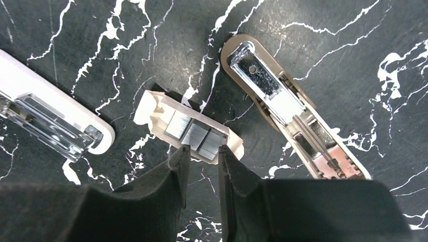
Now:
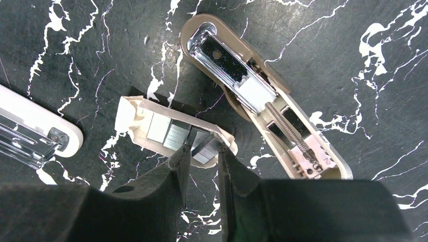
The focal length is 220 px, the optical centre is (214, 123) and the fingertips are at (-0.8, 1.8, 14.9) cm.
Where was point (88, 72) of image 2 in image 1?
[131, 77]
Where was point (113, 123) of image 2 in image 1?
[145, 126]
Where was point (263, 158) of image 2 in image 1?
[281, 168]
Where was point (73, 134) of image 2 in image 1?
[108, 133]
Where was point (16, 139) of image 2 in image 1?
[60, 132]
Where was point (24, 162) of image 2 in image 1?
[63, 154]
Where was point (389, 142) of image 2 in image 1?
[401, 162]
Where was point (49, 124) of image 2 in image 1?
[87, 122]
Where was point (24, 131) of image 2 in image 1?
[67, 126]
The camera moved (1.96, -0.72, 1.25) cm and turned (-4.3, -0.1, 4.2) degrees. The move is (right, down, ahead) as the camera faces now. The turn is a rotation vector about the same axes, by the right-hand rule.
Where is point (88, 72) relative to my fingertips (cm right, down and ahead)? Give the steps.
Same point in image 1: (131, 77)
Lens distortion: small
Without the rotation = (131, 77) rotated by (4.3, 0.1, -4.2) degrees = (126, 66)
Shift in x = 126 − 88 = 38 px
Pixels from centre = 126 − 214 = -88 px
Depth = (focal length × move right − pixels from centre × move ahead) ÷ shift = (220 × 1.96 − (-88) × 1.25) ÷ 38 = (431.2 − (-110)) ÷ 38 = 541.2 ÷ 38 = 14.2 cm
Right of the camera = (x − centre x) × depth ÷ focal length = (88 − 214) × 14.2 ÷ 220 = -8.1 cm
Down from the camera = (y − centre y) × depth ÷ focal length = (72 − 123) × 14.2 ÷ 220 = -3.3 cm
Offset = (right, down, depth) − fingertips = (-8.1, -3.3, 14.2) − (-0.8, 1.8, 14.9) = (-7.3, -5.1, -0.7) cm
Is that point where the fingertips would close? no
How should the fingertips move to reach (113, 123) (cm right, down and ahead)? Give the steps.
Same point in image 1: (145, 126)
Lens distortion: small
Without the rotation = (145, 126) rotated by (4.3, 0.1, -4.2) degrees = (145, 115)
Shift in x = 145 − 113 = 32 px
Pixels from centre = 145 − 214 = -69 px
Depth = (focal length × move right − pixels from centre × move ahead) ÷ shift = (220 × 1.96 − (-69) × 1.25) ÷ 32 = (431.2 − (-86.25)) ÷ 32 = 517.45 ÷ 32 = 16.2 cm
Right of the camera = (x − centre x) × depth ÷ focal length = (113 − 214) × 16.2 ÷ 220 = -7.4 cm
Down from the camera = (y − centre y) × depth ÷ focal length = (123 − 123) × 16.2 ÷ 220 = 0.0 cm
Offset = (right, down, depth) − fingertips = (-7.4, 0.0, 16.2) − (-0.8, 1.8, 14.9) = (-6.6, -1.8, 1.3) cm
Is that point where the fingertips would close? no
